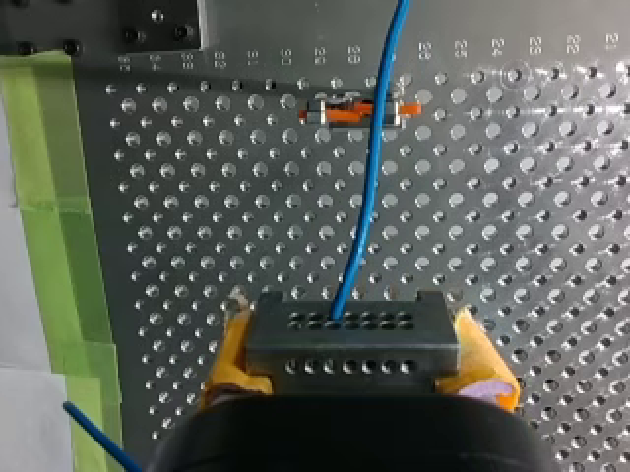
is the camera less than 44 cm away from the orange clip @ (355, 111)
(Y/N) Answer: Y
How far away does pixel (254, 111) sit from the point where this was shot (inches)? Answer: 14.2
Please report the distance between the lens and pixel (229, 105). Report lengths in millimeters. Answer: 362
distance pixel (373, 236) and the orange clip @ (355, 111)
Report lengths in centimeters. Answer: 17.8
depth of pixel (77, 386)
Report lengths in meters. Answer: 0.432
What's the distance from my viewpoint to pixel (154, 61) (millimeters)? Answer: 363
